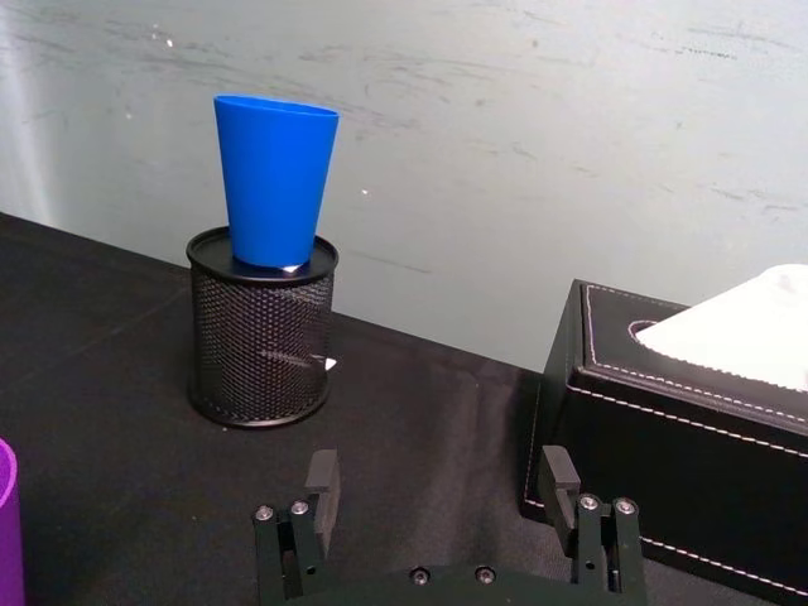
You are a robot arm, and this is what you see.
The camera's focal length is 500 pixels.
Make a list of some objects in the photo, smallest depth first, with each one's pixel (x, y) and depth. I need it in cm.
- black leather tissue box: [715, 463], 21.9 cm
- blue plastic cup: [275, 155], 23.7 cm
- white tissue: [756, 328], 25.5 cm
- black mesh pen holder: [261, 333], 26.4 cm

